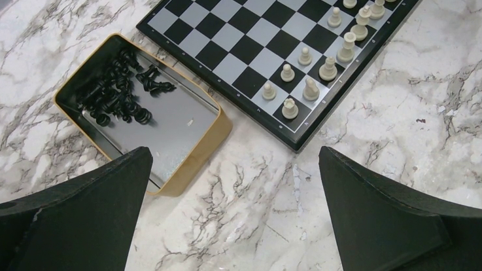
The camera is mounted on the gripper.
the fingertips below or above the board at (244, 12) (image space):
below
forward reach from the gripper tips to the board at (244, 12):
261 mm
